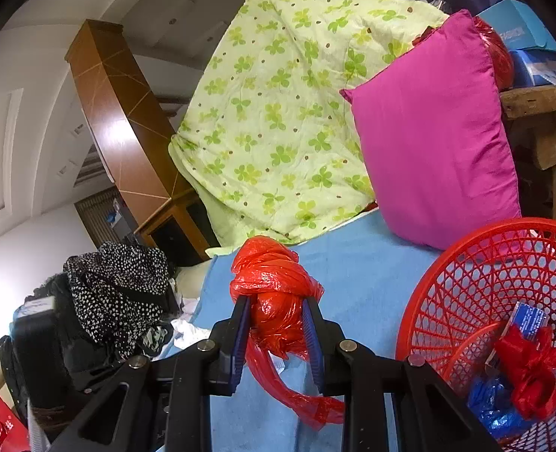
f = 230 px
[request] Find the depth of pixel column 122, row 327. Answer in mm.
[reply] 616 mm
[request] Find the depth of pixel column 396, row 355. Answer in mm.
[reply] 133 mm
[request] Find the depth of pixel column 147, row 223. Answer in mm.
[reply] 1206 mm
[request] Find the depth of pixel column 450, row 173. Answer in mm.
[reply] 246 mm
[request] Find the depth of pixel column 322, row 79. Answer in mm.
[reply] 712 mm
[request] Find the depth of pixel column 284, row 338. Answer in mm.
[reply] 117 mm
